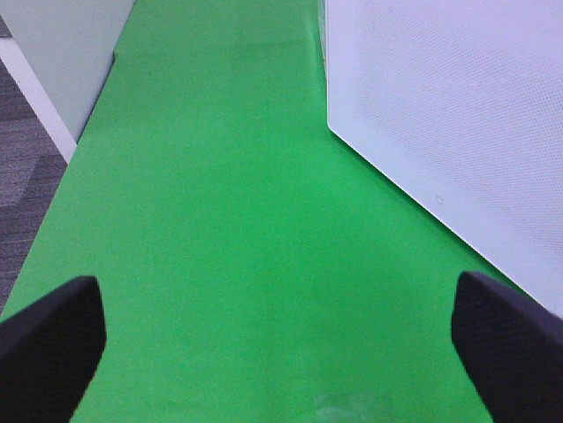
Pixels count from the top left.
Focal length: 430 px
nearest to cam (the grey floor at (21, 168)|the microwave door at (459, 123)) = microwave door
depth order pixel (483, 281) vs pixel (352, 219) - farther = pixel (352, 219)
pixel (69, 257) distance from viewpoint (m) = 0.481
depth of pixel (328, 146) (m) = 0.554
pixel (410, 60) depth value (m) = 0.367
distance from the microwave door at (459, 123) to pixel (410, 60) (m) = 0.067
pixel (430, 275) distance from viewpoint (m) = 0.419
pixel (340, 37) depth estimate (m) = 0.441
